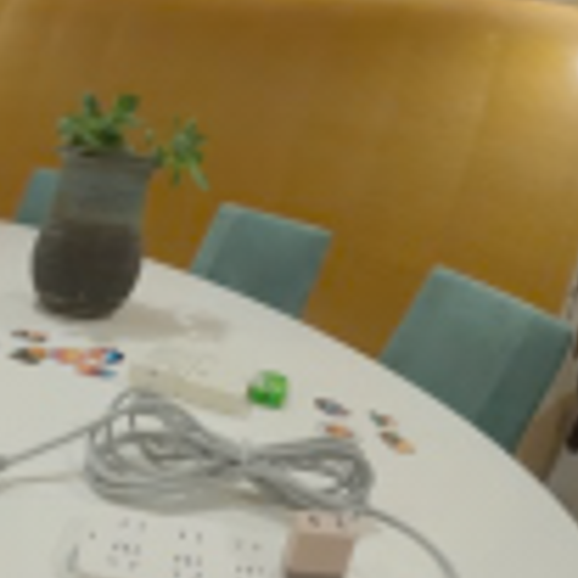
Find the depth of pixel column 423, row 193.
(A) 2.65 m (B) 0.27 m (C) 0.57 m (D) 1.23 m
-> A
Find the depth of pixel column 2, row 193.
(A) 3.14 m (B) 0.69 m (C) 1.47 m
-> A
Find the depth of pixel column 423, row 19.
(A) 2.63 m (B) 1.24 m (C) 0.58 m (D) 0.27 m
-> A
